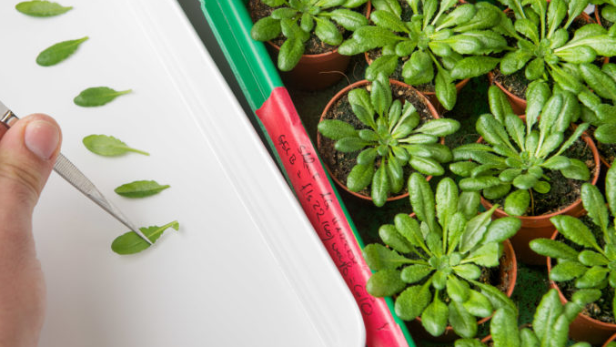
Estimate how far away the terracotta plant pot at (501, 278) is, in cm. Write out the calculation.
Endpoints: (422, 337), (516, 256)
True size ≈ 5.6 cm
Apparent size = √((516 − 422)² + (337 − 256)²) = 124 px
Focal length ≈ 1170 px
Distance = focal length × true size / apparent size = 1170 × 5.6 / 124 = 52.8 cm
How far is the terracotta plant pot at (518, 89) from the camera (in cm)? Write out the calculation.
Endpoints: (506, 94), (596, 21)
True size ≈ 5.5 cm
Apparent size = √((596 − 506)² + (94 − 21)²) = 116 px
Distance = focal length × true size / apparent size = 1170 × 5.5 / 116 = 55.5 cm
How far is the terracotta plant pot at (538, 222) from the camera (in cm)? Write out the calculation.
Endpoints: (485, 207), (592, 140)
True size ≈ 5.8 cm
Apparent size = √((592 − 485)² + (207 − 140)²) = 126 px
Distance = focal length × true size / apparent size = 1170 × 5.8 / 126 = 53.9 cm
